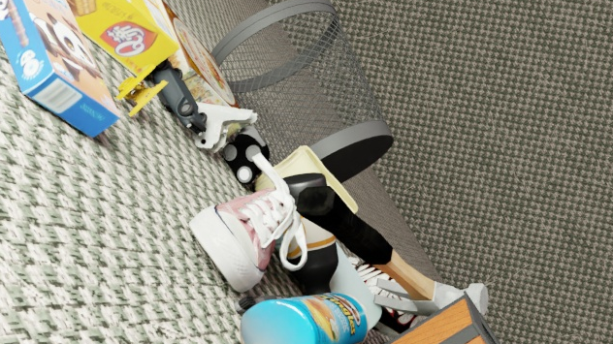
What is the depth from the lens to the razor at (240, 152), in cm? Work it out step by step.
Opposite edges: (231, 136), (260, 173)
Physical span across the view ~ 6.2 cm
Span in pixels = sqrt((260 - 231)**2 + (173 - 136)**2) = 47 px
Focal length ~ 890 px
Distance from the camera = focal length * physical span / span in pixels = 890 * 6.2 / 47 = 117.4 cm
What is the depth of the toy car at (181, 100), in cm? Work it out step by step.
Opposite edges: (159, 64), (198, 133)
Physical span across the view ~ 9.1 cm
Span in pixels = sqrt((198 - 159)**2 + (133 - 64)**2) = 79 px
Distance from the camera = focal length * physical span / span in pixels = 890 * 9.1 / 79 = 102.5 cm
